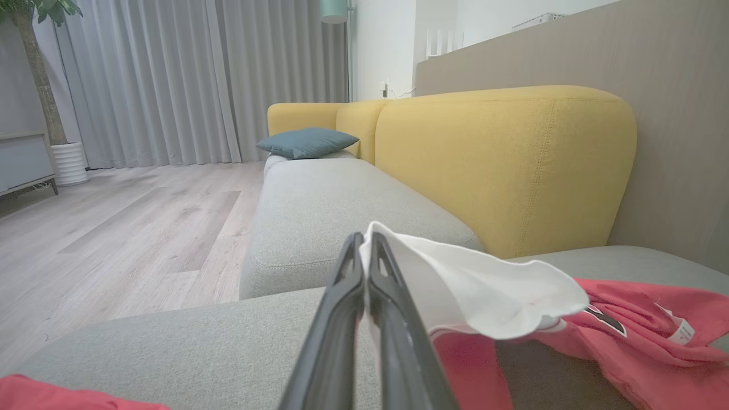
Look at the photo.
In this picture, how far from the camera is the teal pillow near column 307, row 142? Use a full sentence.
Looking through the camera, the teal pillow near column 307, row 142 is about 1625 mm away.

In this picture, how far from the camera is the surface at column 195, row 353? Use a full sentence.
Looking through the camera, the surface at column 195, row 353 is about 295 mm away.

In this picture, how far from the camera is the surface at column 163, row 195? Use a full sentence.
Looking through the camera, the surface at column 163, row 195 is about 2120 mm away.

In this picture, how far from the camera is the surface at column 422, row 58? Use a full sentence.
Looking through the camera, the surface at column 422, row 58 is about 1716 mm away.

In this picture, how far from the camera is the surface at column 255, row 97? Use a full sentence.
Looking through the camera, the surface at column 255, row 97 is about 3248 mm away.

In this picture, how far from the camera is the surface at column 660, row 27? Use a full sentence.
Looking through the camera, the surface at column 660, row 27 is about 568 mm away.

